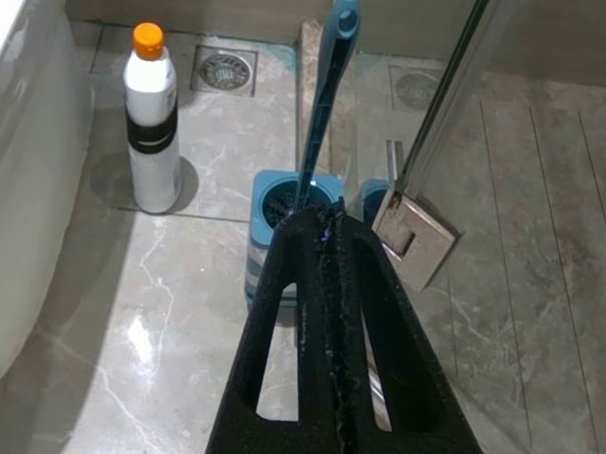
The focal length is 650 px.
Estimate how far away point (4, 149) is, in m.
0.553
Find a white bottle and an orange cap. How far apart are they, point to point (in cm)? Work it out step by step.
White bottle: pixel (147, 74), depth ≈ 71.8 cm
Orange cap: pixel (147, 34), depth ≈ 70.4 cm
Offset across the image ≈ 4.0 cm
Depth offset = 71.8 - 70.4 = 1.4 cm
Straight-line distance = √(offset across the image² + depth offset²) = √(4.0² + 1.4²) = 4.2 cm
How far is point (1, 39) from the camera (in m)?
0.488
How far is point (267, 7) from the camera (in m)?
1.033
